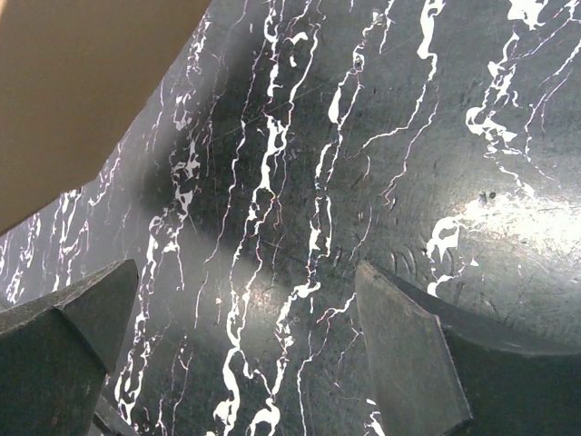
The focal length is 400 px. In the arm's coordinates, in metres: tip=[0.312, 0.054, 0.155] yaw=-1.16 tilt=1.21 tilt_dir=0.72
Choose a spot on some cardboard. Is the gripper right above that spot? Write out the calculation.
Cardboard: pixel (18, 79)
Where the gripper would land: (384, 285)
Gap right in the image: about -0.112 m
Gap up in the image: about 0.101 m
Image right, in the arm's axes = (cos(yaw), sin(yaw)) = (cos(-1.16), sin(-1.16)) = (0.399, -0.917)
Image up, in the arm's axes = (-sin(yaw), cos(yaw)) = (0.917, 0.399)
Move = gap right * image right + gap up * image up = -0.112 * (0.399, -0.917) + 0.101 * (0.917, 0.399) = (0.048, 0.143) m
Target = tip + move = (0.312, 0.054) + (0.048, 0.143) = (0.360, 0.197) m
Distance to move = sqrt(0.048^2 + 0.143^2) = 0.151 m
Lined up (within 0.02 m)? 0.151 >= 0.02, so no
